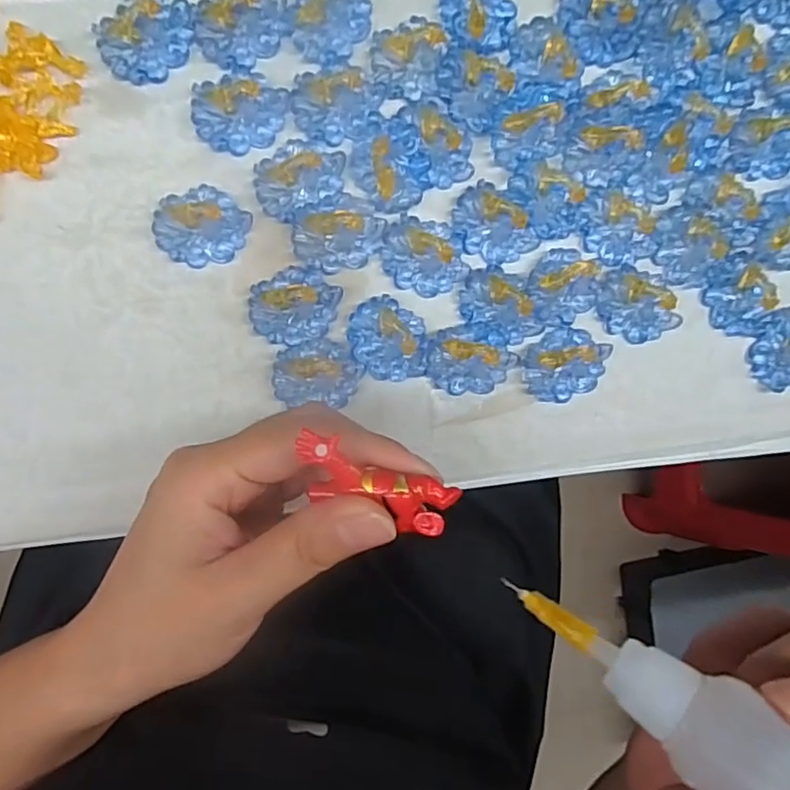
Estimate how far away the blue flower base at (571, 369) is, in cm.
25.5
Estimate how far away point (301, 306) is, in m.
0.236
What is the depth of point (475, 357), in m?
0.246
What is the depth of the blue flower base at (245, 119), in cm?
23.3
